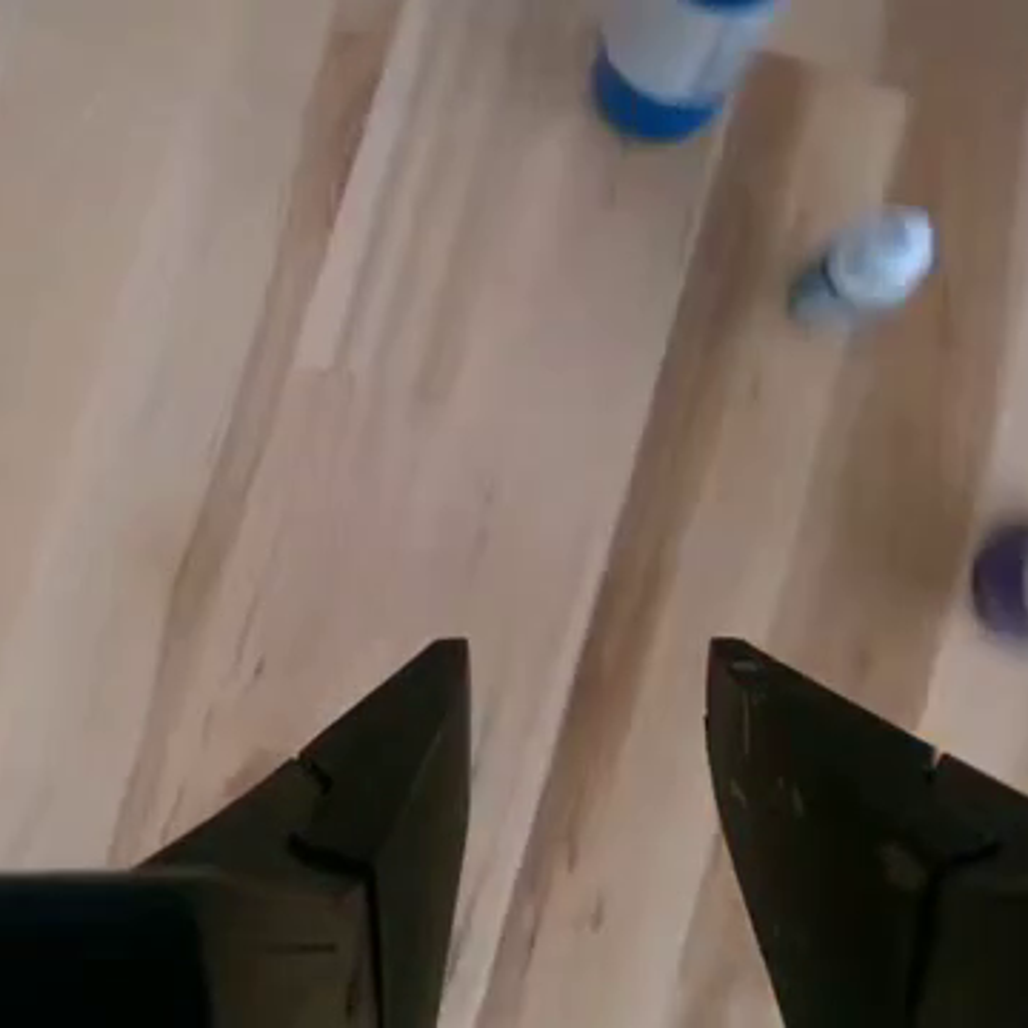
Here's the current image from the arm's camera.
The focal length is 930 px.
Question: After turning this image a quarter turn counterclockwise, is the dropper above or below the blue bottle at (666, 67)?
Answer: above

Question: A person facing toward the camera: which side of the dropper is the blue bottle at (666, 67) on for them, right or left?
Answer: right

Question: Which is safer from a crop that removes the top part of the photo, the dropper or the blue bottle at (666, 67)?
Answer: the dropper

